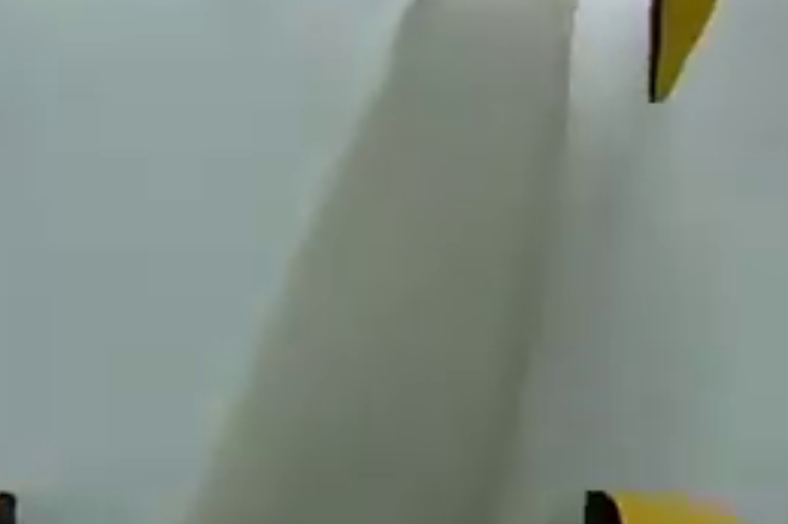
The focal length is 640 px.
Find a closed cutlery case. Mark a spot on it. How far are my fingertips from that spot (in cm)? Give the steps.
Where the fingertips would meet: pixel (313, 453), depth ≈ 12.4 cm
Closed cutlery case: pixel (380, 352), depth ≈ 15.3 cm
Ahead = object depth - fingertip depth = 15.3 - 12.4 = 2.9 cm
Right of the fingertips ≈ 1.6 cm
Down from the fingertips ≈ -1.5 cm
Distance = √(ahead² + right² + down²) = √(2.9² + 1.6² + (-1.5)²) = 3.6 cm
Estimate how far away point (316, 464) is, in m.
0.136
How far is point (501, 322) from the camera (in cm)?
16.1
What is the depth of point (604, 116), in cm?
22.0
